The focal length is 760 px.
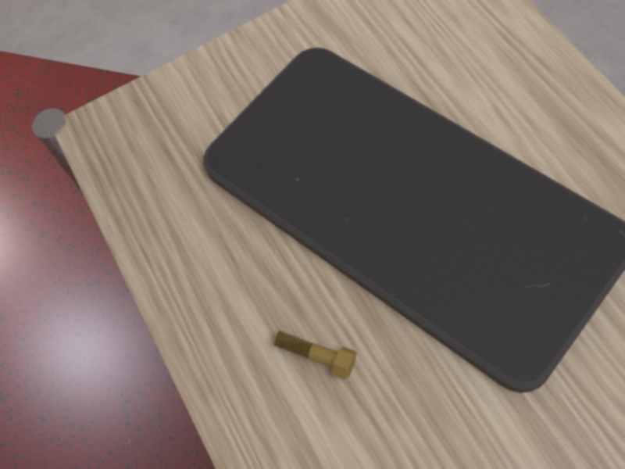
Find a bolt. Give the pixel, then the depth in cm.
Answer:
[319, 353], 25.7 cm

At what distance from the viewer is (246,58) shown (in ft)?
1.069

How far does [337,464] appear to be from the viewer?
0.248m

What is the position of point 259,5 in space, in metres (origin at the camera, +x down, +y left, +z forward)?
(-0.611, 0.141, 2.029)

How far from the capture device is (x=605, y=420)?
244 millimetres

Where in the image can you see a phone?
[423,215]

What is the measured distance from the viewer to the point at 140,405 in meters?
0.666

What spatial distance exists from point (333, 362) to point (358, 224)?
0.052 m

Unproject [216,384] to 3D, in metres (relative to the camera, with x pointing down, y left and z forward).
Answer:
(0.052, 0.033, 0.264)

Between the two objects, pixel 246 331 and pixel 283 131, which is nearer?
pixel 246 331

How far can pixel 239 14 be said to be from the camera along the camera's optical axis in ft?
6.635

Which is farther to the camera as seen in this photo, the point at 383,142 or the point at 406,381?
the point at 383,142

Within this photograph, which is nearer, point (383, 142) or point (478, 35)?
point (383, 142)

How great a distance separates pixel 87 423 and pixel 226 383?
0.448m

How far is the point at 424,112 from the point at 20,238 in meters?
0.571

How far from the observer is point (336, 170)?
287 mm

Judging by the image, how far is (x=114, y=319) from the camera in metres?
0.705

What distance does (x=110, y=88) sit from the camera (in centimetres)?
82.5

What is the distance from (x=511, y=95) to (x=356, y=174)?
73 mm
